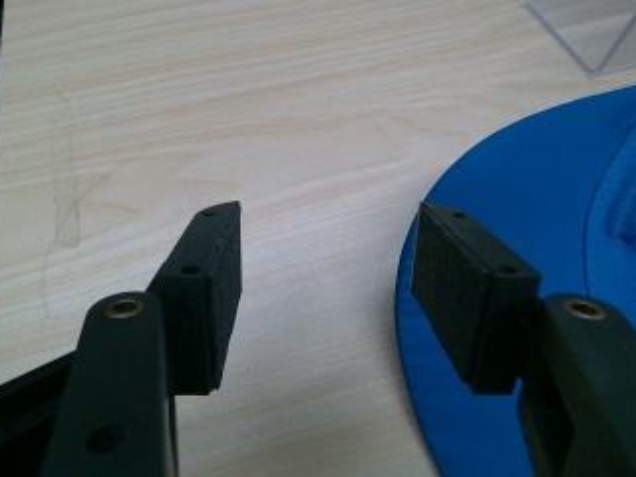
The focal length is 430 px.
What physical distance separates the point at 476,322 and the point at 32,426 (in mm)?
75

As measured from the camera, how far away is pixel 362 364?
144 millimetres

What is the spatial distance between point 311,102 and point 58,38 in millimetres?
147

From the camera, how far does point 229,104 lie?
0.202m

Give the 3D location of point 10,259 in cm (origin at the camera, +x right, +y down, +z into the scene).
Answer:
(-11.9, 0.8, 16.0)

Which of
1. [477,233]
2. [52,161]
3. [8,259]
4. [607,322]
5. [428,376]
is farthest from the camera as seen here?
[52,161]

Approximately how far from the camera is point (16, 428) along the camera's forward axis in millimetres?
61

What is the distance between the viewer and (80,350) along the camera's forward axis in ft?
0.205

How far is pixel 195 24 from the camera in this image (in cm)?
23.2

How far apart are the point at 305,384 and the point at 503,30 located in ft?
0.690

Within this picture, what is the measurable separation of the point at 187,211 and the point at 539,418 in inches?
5.55

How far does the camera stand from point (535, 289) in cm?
7.7

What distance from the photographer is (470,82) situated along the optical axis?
21.2cm

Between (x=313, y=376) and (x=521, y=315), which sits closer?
(x=521, y=315)

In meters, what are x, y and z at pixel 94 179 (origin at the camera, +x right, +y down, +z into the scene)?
(-0.096, -0.025, 0.180)

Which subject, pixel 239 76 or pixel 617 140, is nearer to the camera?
pixel 617 140

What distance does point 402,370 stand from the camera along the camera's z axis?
0.143 m

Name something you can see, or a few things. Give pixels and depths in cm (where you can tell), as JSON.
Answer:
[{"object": "clear stand", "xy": [605, 32]}, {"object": "blue brim", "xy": [517, 227], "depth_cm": 14.6}]
